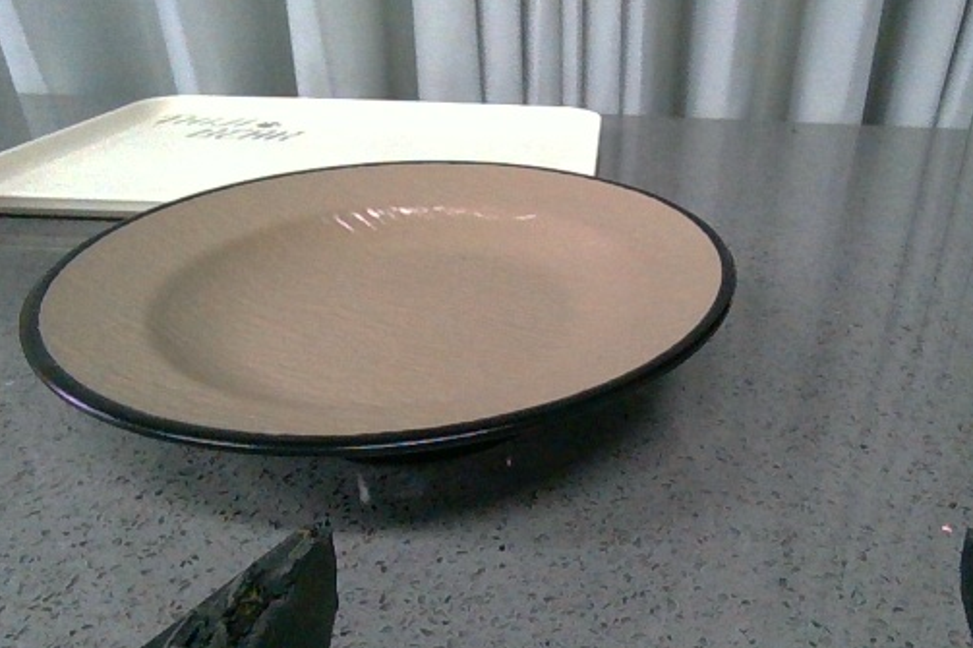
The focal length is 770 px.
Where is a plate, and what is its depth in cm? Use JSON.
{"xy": [374, 289], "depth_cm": 30.3}
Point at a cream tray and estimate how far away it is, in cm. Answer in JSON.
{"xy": [105, 155], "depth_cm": 54.4}
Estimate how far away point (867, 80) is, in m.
0.671
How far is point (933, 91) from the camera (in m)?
0.665
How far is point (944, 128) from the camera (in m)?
0.678
